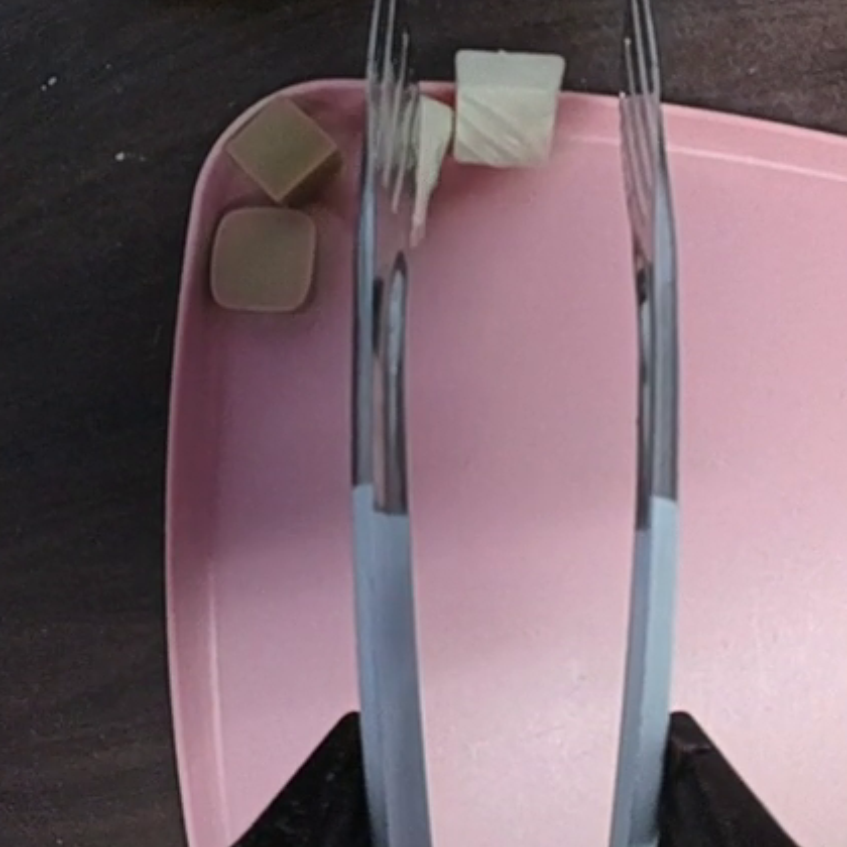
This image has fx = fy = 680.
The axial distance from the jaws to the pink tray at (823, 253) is 4.6 in.
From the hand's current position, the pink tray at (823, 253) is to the right.
